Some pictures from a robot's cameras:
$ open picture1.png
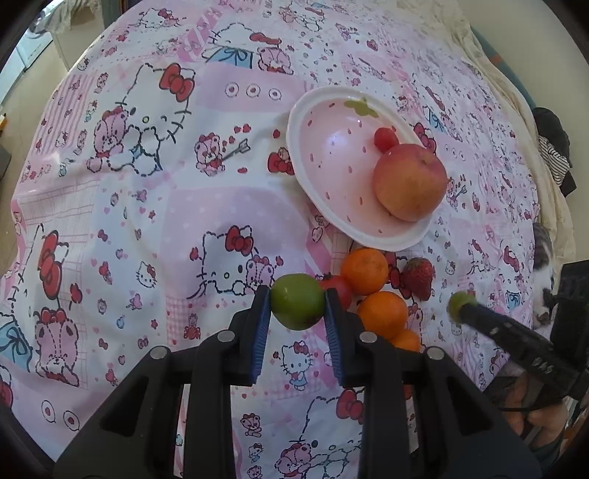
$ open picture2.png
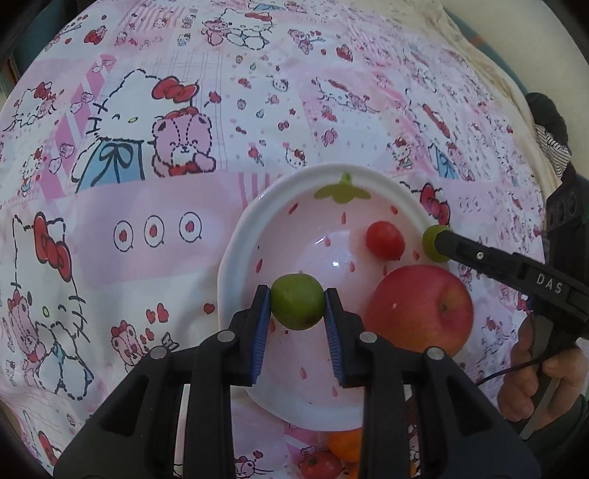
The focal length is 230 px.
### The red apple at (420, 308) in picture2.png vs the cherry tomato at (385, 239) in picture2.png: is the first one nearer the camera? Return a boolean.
true

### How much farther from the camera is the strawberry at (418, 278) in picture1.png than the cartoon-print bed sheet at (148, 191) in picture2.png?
87 millimetres

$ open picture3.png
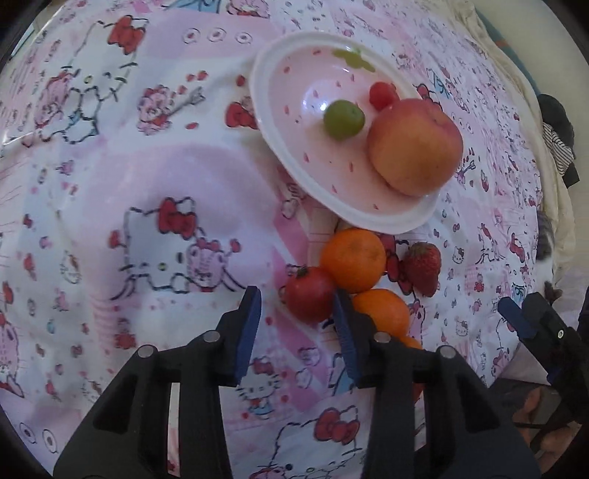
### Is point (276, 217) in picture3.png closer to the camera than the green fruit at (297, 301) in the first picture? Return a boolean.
false

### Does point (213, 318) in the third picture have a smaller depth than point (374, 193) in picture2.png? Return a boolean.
true

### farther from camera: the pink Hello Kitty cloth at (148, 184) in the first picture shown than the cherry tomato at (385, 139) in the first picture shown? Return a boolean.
false

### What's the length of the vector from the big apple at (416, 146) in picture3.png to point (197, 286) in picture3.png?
about 163 millimetres

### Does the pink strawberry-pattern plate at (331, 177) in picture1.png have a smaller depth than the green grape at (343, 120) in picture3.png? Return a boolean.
false

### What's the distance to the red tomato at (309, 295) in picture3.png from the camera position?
about 119 millimetres

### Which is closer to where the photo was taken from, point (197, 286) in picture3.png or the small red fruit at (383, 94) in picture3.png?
point (197, 286) in picture3.png

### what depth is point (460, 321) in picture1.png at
about 152 millimetres

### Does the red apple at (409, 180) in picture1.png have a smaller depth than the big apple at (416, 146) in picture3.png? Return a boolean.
false

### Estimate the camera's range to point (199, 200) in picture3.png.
about 115 millimetres

